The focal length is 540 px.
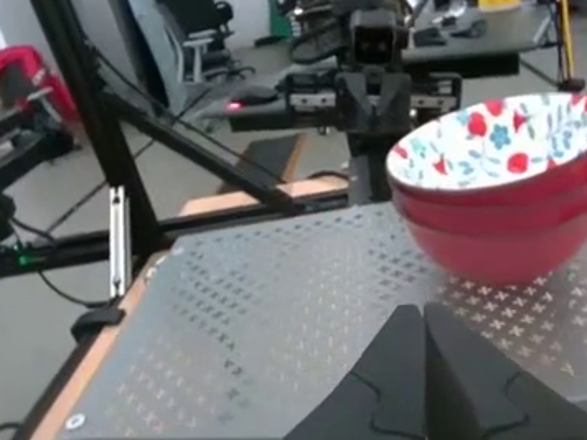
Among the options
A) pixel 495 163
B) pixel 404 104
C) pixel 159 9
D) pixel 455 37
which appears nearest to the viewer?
pixel 495 163

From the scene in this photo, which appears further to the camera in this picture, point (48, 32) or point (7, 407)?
point (7, 407)

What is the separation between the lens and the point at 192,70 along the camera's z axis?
16.227 ft

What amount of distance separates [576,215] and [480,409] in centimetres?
20.1

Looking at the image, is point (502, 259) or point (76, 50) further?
point (76, 50)

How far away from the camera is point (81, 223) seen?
3.53 meters

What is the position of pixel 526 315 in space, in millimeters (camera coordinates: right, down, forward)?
(120, 49, 261)

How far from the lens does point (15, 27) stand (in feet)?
17.28

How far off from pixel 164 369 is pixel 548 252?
0.688ft

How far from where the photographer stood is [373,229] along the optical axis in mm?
390

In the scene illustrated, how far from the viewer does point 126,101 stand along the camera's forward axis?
2.389ft

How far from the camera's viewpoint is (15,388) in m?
2.09

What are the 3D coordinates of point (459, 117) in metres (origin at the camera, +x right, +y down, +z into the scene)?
(0.104, -0.064, 0.326)

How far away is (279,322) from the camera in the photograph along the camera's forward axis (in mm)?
313

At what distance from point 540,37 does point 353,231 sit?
0.77 meters

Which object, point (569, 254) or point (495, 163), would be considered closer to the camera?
point (569, 254)

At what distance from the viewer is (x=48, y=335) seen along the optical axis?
237.2 centimetres

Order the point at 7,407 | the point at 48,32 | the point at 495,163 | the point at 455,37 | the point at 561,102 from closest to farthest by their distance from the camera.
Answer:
1. the point at 561,102
2. the point at 495,163
3. the point at 48,32
4. the point at 455,37
5. the point at 7,407

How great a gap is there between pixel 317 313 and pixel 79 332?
1.471 feet

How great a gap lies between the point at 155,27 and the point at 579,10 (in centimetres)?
458.8

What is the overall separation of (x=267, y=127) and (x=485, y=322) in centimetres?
105.2

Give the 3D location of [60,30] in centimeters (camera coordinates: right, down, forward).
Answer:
(-27.5, -22.6, 68.9)

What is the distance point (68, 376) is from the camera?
58.6 cm
